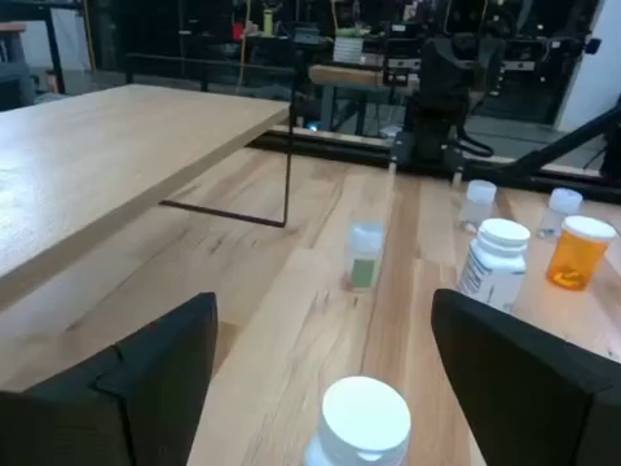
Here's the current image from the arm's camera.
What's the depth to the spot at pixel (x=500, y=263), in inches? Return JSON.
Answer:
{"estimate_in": 14.1}
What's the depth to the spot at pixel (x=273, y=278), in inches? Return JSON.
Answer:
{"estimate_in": 16.4}
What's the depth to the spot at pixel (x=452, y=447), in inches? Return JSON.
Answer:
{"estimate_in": 10.5}
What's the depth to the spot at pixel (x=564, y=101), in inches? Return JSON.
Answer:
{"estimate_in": 143.6}
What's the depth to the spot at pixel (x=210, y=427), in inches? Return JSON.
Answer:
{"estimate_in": 10.3}
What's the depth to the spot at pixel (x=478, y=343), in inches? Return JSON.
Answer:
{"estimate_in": 3.4}
